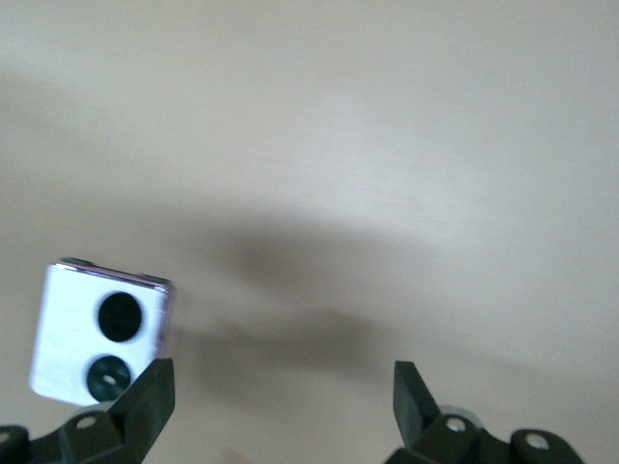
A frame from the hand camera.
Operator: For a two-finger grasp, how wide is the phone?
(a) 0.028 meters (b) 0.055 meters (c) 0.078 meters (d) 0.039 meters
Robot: c
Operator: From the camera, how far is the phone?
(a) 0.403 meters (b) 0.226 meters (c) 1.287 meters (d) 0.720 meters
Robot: b
